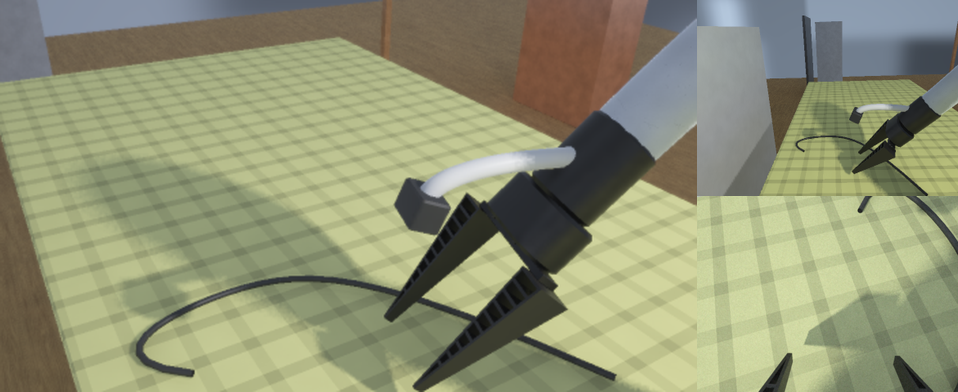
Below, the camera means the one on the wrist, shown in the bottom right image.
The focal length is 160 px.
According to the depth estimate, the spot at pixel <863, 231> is 177 millimetres from the camera.
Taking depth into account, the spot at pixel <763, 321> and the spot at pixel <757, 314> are 9 millimetres apart.
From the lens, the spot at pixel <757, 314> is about 143 millimetres away.
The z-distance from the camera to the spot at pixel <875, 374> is 127 millimetres.
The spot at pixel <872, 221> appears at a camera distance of 183 millimetres.
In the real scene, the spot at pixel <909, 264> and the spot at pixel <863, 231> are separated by 61 millimetres, point to point.
